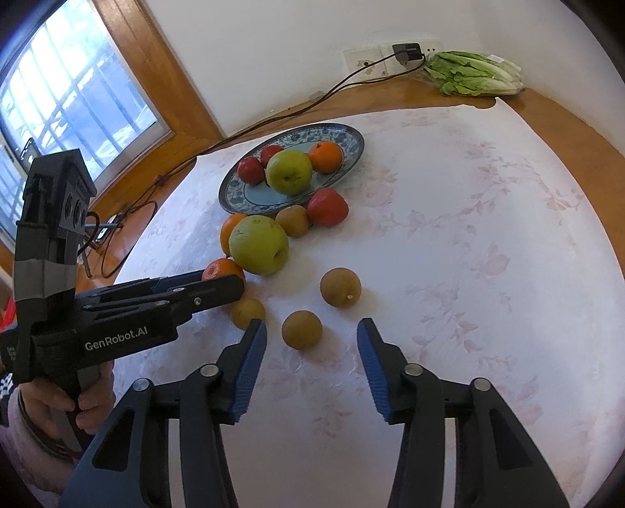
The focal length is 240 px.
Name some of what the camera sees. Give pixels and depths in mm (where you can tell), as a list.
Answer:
- small brown fruit [302, 329]: 134 mm
- window [59, 102]

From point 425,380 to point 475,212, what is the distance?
5.76 inches

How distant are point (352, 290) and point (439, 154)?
0.583 ft

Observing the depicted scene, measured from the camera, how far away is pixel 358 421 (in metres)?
0.11

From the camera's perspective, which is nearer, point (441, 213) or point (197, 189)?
point (441, 213)

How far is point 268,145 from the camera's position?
0.31m

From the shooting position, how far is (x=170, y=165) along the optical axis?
48.9 centimetres

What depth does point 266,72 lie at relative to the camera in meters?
0.40

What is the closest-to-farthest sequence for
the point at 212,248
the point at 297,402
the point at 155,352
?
the point at 297,402
the point at 155,352
the point at 212,248

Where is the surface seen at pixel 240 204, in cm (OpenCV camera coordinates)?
(-7.8, -6.3, 24.9)

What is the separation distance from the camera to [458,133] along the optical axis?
21.5 cm

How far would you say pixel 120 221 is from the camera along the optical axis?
19.05 inches

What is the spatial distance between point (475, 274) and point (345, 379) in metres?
0.10

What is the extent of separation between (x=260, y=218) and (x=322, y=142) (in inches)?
4.35

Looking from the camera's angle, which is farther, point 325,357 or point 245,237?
point 245,237

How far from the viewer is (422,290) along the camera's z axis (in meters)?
0.14

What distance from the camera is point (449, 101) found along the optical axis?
0.29m

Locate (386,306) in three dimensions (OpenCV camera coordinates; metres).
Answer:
(0.045, 0.027, 0.142)
